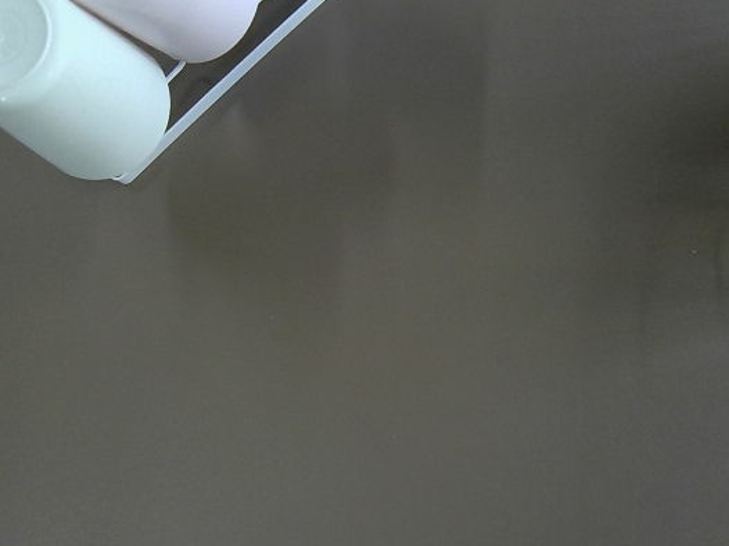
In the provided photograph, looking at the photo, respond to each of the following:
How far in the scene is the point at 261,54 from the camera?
1.347 ft

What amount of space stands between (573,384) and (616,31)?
0.719 ft

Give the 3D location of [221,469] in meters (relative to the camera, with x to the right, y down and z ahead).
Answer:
(-0.089, 0.122, 0.400)

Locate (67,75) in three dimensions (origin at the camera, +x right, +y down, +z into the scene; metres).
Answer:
(-0.120, -0.080, 0.259)

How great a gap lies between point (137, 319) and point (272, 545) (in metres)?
0.164

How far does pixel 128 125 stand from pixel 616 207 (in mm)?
281

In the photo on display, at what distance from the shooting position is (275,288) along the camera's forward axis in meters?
0.404

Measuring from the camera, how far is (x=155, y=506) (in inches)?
15.77

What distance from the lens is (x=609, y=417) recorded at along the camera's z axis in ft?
1.272

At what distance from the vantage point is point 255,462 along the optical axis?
0.399 m

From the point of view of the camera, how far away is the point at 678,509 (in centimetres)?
38.2

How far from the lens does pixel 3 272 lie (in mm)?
415

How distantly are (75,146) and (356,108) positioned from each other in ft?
0.588

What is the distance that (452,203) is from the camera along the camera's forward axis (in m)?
0.401

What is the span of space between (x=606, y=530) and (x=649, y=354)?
107 mm

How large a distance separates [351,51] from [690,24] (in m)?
0.210

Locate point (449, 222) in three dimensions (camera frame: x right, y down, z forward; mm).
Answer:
(53, -31, 400)

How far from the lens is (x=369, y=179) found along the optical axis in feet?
1.327
